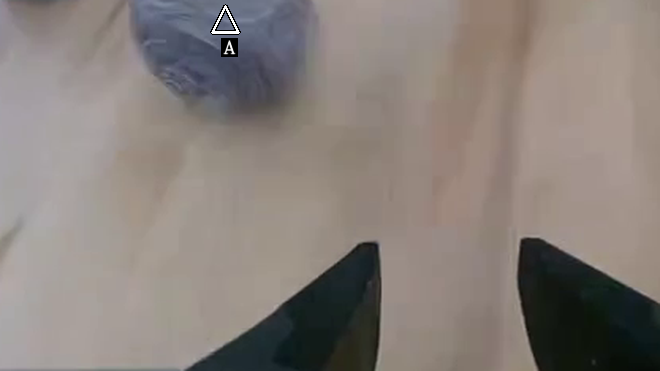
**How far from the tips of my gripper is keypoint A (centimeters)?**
approx. 11.6 cm

